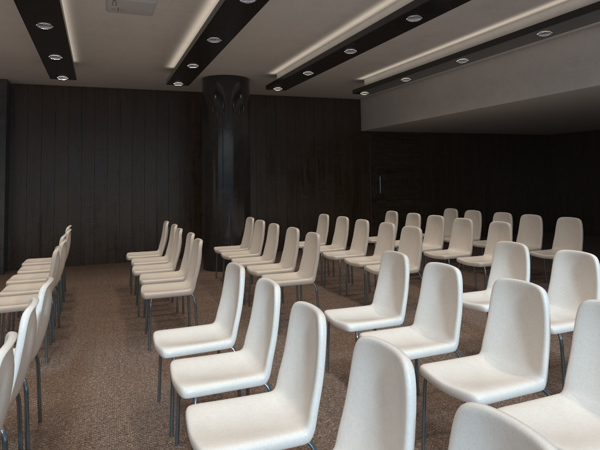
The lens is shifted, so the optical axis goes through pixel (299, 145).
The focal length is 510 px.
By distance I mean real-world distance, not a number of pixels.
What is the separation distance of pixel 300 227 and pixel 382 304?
6.68m

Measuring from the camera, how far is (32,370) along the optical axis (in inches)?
158

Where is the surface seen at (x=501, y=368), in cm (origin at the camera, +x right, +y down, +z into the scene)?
(104, 116, 266)

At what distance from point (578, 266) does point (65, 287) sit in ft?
19.9

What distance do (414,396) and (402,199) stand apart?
10.1m

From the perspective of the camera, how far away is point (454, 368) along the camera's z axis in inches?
105

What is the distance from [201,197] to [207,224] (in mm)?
1601

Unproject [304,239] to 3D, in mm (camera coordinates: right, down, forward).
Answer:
(90, 1919, 10521)

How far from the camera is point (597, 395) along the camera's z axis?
221 cm

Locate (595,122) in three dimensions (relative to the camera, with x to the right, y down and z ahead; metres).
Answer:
(5.78, -0.46, 10.07)

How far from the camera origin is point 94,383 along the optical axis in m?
3.71

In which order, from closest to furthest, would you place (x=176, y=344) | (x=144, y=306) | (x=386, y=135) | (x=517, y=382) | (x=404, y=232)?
(x=517, y=382)
(x=176, y=344)
(x=144, y=306)
(x=404, y=232)
(x=386, y=135)

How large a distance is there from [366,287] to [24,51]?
5.23 metres

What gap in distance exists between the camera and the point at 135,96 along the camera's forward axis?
9.48 meters

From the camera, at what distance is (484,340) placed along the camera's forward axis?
9.31 ft

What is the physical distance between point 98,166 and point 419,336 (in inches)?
292

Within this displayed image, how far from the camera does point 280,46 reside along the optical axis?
6.61 m

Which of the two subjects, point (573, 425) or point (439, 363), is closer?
point (573, 425)

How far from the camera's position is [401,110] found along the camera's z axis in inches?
382

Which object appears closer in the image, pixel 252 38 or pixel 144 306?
pixel 144 306

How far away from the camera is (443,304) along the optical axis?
3251 millimetres

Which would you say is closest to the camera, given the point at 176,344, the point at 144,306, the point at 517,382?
the point at 517,382

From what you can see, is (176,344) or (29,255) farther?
(29,255)
